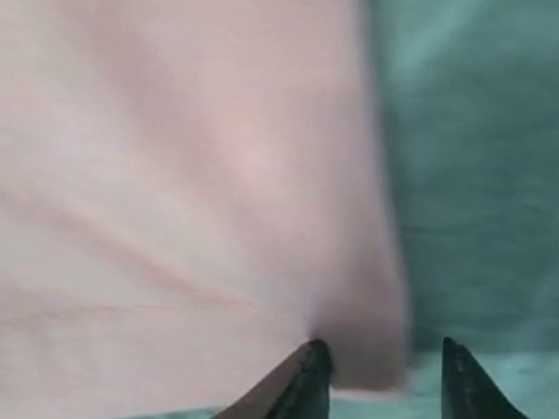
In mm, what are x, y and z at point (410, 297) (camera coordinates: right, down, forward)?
(27, 18, 146)

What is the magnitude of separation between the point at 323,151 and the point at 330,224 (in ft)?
0.05

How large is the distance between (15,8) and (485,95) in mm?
76

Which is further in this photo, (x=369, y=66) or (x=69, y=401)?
(x=69, y=401)

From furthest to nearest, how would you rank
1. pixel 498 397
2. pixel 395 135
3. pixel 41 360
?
pixel 41 360
pixel 395 135
pixel 498 397

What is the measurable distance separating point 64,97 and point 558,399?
0.387 feet

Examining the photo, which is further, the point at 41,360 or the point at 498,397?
the point at 41,360

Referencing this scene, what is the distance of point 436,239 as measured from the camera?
0.14m

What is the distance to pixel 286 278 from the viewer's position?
0.472ft

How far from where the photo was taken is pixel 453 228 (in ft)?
0.45

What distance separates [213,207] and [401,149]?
3.6 centimetres

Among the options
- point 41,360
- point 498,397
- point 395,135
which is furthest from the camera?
point 41,360

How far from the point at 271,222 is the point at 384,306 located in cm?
2.9

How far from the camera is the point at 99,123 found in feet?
0.44

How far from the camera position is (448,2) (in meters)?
0.12

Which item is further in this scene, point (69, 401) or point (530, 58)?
point (69, 401)

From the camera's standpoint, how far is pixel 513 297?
0.467 ft

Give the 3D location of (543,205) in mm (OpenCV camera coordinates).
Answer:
(49, -1, 131)

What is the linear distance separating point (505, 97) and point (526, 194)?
0.064ft

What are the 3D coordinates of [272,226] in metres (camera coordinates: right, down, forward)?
(-0.001, 0.003, 0.138)

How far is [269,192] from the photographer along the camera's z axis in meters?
0.14

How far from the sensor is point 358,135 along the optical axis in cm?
12.9

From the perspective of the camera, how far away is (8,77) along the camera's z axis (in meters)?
0.13
